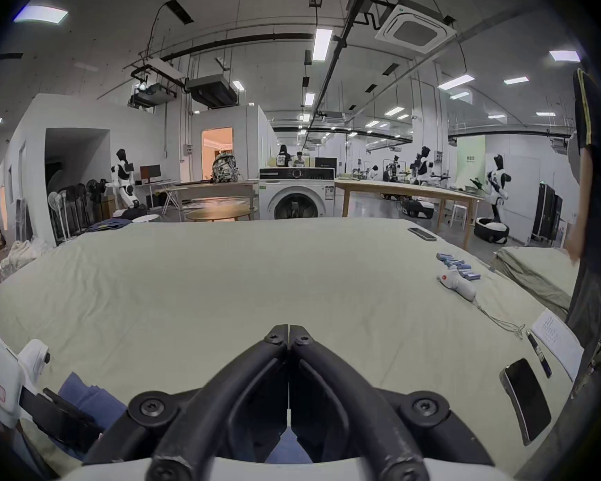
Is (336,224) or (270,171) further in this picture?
(270,171)

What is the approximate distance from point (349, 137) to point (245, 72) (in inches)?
195.52

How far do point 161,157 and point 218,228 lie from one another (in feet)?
20.338

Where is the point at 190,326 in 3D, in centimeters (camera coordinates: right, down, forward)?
(-20.1, 15.9, 30.3)

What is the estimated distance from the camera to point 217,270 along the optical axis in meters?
0.506

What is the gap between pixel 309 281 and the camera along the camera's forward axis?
470 millimetres

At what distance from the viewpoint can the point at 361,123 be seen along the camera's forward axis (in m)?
7.325

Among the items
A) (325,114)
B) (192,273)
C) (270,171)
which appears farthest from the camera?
(325,114)

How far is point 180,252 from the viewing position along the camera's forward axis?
598 millimetres

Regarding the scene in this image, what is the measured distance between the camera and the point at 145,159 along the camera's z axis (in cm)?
419.5

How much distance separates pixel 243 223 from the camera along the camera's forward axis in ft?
3.211

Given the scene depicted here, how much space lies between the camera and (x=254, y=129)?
5598 millimetres

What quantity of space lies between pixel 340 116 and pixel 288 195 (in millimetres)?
7845

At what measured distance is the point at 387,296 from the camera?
1.331 feet

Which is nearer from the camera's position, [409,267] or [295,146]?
[409,267]

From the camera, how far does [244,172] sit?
6009mm

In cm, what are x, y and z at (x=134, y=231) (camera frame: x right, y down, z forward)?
(-86.8, -4.5, 79.0)

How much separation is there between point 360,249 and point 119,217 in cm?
409.3

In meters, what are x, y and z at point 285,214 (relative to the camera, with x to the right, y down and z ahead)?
(-0.123, -0.220, 1.640)

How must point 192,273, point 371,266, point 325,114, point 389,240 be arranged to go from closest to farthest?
point 192,273 → point 371,266 → point 389,240 → point 325,114

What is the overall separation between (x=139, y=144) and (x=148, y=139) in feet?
1.405

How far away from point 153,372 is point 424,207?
455.9cm

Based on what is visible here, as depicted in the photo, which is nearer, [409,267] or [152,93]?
[409,267]
